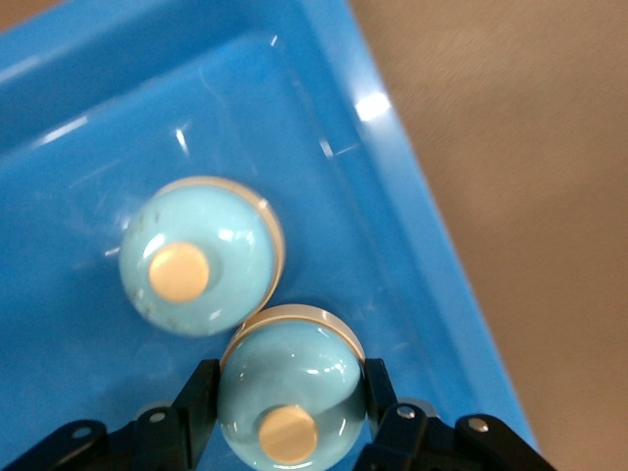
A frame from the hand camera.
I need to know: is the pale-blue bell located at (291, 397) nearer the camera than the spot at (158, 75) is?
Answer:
yes
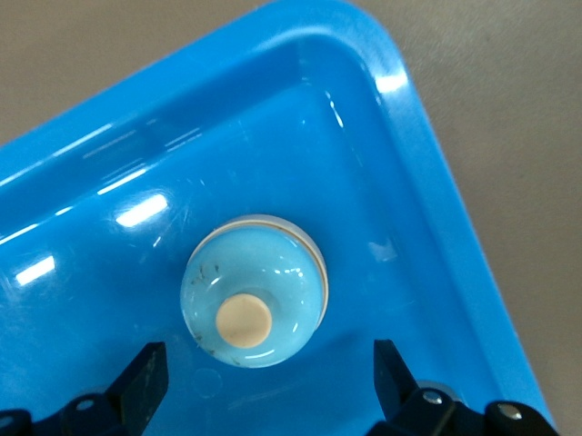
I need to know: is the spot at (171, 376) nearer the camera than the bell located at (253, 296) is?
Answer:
no
